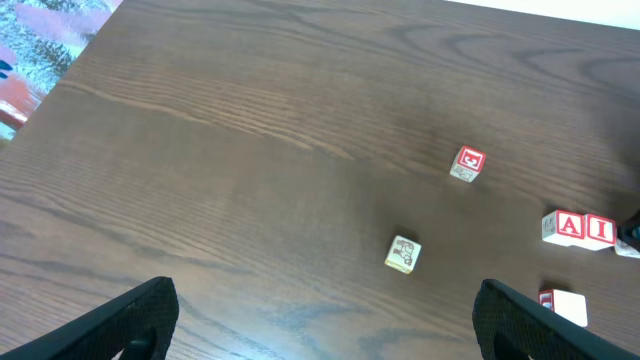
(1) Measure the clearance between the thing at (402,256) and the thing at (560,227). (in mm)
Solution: 154 mm
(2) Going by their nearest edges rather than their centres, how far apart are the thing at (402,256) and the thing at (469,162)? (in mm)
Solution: 116 mm
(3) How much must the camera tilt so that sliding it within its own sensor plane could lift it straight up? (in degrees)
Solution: 66 degrees
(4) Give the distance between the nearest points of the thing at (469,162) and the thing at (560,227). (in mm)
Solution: 91 mm
